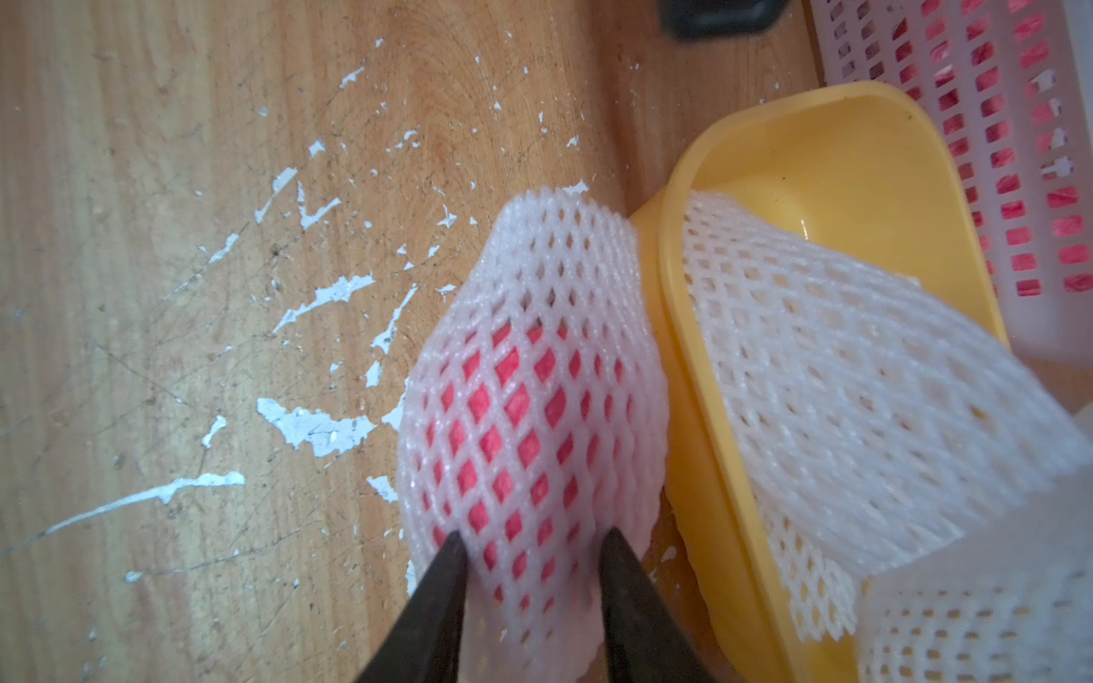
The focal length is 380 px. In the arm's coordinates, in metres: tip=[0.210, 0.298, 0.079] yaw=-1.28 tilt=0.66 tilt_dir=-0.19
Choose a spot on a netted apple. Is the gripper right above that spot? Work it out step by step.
Netted apple: at (533, 401)
Going straight down, the gripper lands at: (537, 551)
Offset right in the picture ≈ -0.006 m
Offset up in the picture ≈ 0.035 m
Picture right, in the arm's axes = (cos(yaw), sin(yaw)) = (cos(-1.28), sin(-1.28)) = (0.287, -0.958)
Picture up, in the arm's axes = (-sin(yaw), cos(yaw)) = (0.958, 0.287)
Move = offset right · picture right + offset up · picture up = -0.006 · (0.287, -0.958) + 0.035 · (0.958, 0.287) = (0.032, 0.016) m
Target = tip + move = (0.210, 0.298) + (0.032, 0.016) = (0.242, 0.314) m
Distance to move = √(0.032² + 0.016²) = 0.036 m
Lined up (within 0.02 m)? 0.036 ≥ 0.02, so no
